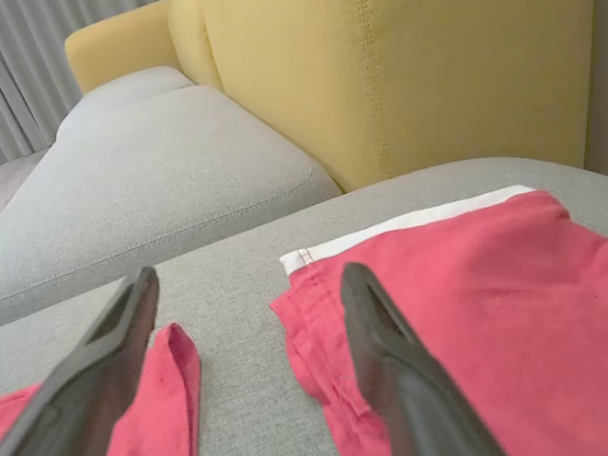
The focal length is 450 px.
**farther from camera: the spot at pixel x=326, y=272 or the yellow backrest near x=389, y=23?**
The yellow backrest near x=389, y=23.

**How far away from the viewer does the spot at pixel x=73, y=158 sit (cm)?**
Around 88.1 centimeters.

**Which is at less depth: the spot at pixel x=340, y=43 or the spot at pixel x=94, y=83?**
The spot at pixel x=340, y=43.

**Taking 90 centimeters as the threshold, is the spot at pixel x=417, y=20 beyond it from the camera? (Y/N)**
N.

**From where this photo was taken, how far away is the spot at pixel x=528, y=415 (cm)?**
Around 15.5 centimeters.

**Find the depth of the spot at pixel x=540, y=151. Report lengths in cm.**
Around 59.6 centimeters.

